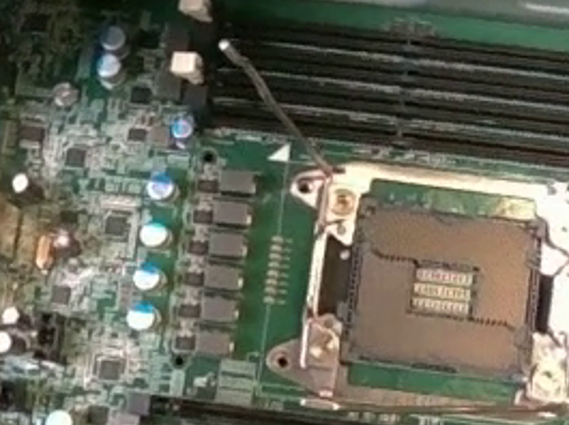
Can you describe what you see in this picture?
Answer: It is a close view of a computer motherboard with an empty CPU socket, a raised metal lever, long black slots and many small components.
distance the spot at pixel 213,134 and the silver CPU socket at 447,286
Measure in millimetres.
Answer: about 90 mm
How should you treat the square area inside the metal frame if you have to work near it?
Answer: Avoid touching its surface, because the fine contacts there can bend easily.
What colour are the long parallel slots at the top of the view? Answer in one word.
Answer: Black
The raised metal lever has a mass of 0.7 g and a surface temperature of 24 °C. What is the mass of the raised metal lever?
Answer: 0.7 g
